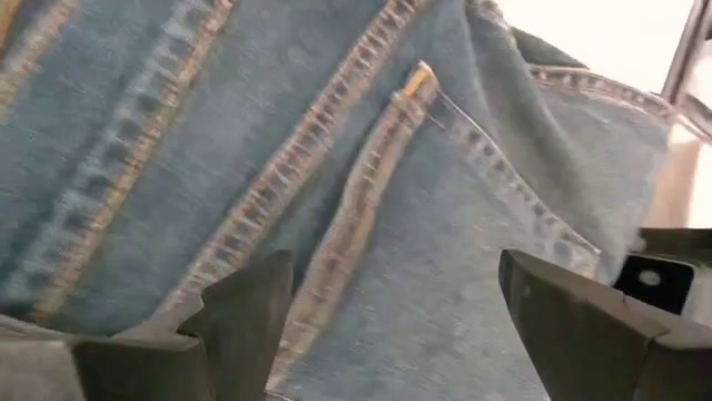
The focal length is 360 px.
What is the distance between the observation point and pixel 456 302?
173 mm

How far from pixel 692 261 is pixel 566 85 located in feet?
0.412

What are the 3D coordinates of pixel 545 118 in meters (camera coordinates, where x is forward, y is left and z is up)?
(0.187, -0.097, 0.044)

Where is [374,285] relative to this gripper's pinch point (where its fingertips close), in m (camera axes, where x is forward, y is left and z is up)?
(0.050, 0.004, -0.017)

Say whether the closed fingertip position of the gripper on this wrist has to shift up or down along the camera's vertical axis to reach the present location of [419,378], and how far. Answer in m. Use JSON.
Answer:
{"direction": "down", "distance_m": 0.062}

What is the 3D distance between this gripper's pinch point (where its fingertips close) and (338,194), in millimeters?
52

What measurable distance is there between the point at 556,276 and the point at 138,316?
13.6 cm

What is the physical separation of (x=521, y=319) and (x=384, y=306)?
76mm

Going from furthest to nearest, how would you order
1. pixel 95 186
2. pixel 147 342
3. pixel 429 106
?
pixel 429 106, pixel 95 186, pixel 147 342

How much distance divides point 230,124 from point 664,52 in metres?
0.307

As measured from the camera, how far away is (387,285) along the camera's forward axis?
0.161m

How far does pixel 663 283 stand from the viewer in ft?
0.681

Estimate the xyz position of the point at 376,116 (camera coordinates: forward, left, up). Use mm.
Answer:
(156, -7, 38)

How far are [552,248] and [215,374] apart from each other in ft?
0.597

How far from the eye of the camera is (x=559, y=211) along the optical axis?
0.195 meters

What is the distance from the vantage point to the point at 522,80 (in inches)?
7.09

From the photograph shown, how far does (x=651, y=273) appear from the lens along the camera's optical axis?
0.214 meters

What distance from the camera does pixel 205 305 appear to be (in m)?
0.070

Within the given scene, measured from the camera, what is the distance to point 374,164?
0.156 m

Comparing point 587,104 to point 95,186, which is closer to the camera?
point 95,186

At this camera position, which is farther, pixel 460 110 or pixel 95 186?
pixel 460 110

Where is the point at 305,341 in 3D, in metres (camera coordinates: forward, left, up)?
(0.147, 0.022, -0.056)

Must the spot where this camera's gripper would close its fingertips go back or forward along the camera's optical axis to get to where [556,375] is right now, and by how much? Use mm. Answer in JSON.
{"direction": "back", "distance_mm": 30}

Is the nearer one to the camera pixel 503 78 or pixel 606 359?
pixel 606 359

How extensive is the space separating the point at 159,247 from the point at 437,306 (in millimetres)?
121

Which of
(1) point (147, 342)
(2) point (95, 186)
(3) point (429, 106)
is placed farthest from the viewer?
(3) point (429, 106)

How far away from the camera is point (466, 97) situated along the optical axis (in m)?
0.172
